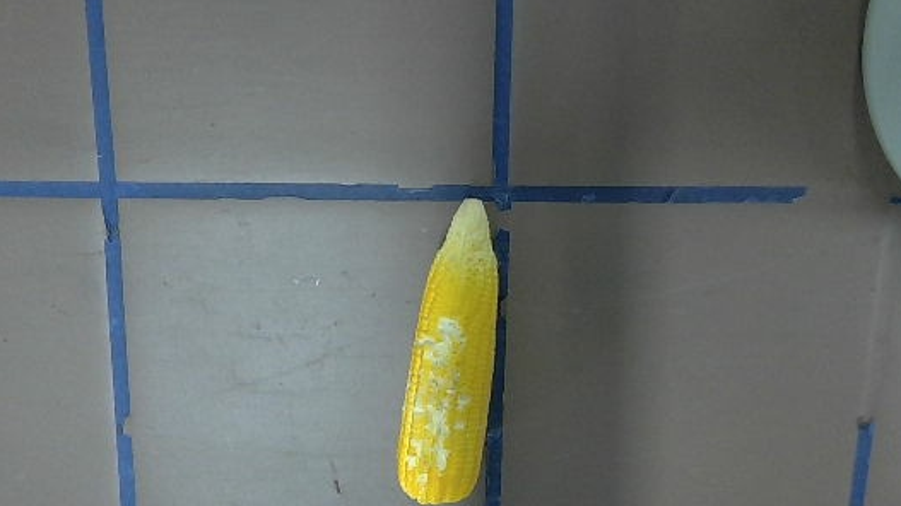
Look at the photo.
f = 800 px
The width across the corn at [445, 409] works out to 4 centimeters.
